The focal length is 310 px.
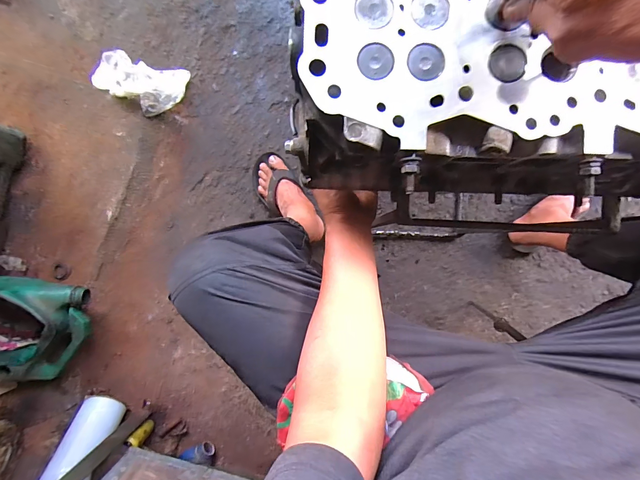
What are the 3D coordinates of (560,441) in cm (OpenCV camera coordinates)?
(16.7, 14.0, 21.9)

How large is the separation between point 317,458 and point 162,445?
2.557 feet

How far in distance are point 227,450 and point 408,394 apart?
26.61 inches

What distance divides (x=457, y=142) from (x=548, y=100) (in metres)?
0.072

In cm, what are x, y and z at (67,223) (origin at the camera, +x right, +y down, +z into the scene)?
(-62.2, -4.1, 77.4)

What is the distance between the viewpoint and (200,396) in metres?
0.807

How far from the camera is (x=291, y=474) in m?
0.231

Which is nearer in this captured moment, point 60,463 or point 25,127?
point 60,463

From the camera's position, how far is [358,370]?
30.0 cm

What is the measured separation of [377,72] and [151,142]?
2.361 ft

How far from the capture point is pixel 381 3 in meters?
0.254

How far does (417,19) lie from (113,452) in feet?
3.017

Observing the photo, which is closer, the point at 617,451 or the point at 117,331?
the point at 617,451

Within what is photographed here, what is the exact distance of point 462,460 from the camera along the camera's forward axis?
0.218m

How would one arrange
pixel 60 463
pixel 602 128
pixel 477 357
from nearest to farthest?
1. pixel 602 128
2. pixel 477 357
3. pixel 60 463

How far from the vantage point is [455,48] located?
0.252 m

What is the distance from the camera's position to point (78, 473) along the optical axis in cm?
59.7

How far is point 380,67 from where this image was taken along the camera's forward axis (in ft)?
0.836

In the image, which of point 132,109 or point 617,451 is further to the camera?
point 132,109

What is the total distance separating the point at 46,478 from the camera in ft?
2.089

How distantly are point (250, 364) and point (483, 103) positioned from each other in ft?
1.093

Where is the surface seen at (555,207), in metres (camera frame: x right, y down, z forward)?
(0.510, -0.070, 0.680)

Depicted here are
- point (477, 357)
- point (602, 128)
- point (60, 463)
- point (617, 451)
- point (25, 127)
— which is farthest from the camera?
point (25, 127)
